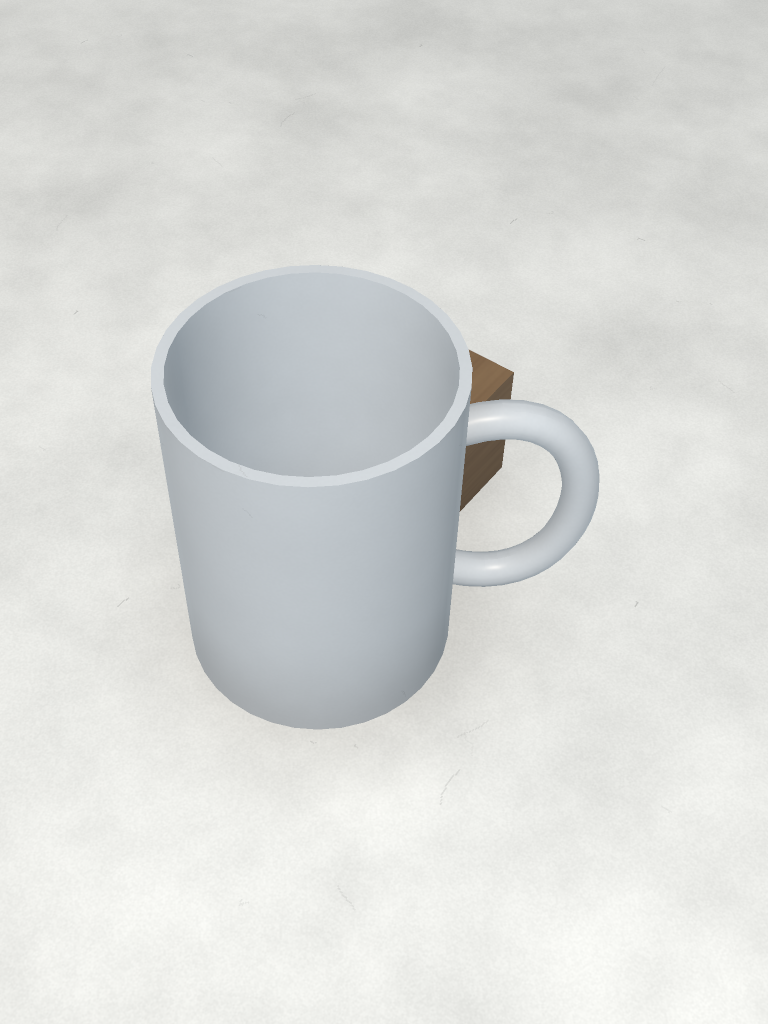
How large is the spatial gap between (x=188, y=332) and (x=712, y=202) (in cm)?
28.3

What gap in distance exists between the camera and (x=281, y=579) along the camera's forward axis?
1.015ft

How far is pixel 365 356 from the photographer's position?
13.76 inches

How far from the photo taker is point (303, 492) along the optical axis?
0.284m

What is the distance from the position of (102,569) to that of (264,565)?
106 mm

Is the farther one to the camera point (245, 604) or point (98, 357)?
point (98, 357)

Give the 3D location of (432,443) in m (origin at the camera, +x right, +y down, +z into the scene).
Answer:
(0.011, -0.015, 0.292)

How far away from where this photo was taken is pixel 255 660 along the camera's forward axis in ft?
1.117

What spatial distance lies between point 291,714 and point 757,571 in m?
0.152

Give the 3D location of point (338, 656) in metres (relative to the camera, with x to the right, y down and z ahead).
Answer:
(-0.012, 0.037, 0.334)

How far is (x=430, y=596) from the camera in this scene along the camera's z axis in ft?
1.111

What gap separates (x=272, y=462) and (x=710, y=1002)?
186 millimetres

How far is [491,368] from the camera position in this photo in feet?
1.294

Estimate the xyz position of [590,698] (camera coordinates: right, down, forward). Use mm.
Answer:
(59, 53, 369)

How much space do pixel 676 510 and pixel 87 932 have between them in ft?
0.718

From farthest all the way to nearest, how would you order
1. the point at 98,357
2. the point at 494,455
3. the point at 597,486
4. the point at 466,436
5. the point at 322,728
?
the point at 98,357 > the point at 494,455 > the point at 322,728 > the point at 597,486 > the point at 466,436

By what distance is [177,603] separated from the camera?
38.8cm

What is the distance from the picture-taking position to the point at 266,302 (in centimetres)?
33.5

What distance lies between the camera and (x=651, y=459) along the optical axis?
43.0cm

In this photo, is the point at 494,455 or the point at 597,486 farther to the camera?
the point at 494,455

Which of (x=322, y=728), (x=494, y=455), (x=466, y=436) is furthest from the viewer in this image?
(x=494, y=455)

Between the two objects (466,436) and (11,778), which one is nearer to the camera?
(466,436)

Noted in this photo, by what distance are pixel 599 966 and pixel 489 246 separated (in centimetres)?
28.2
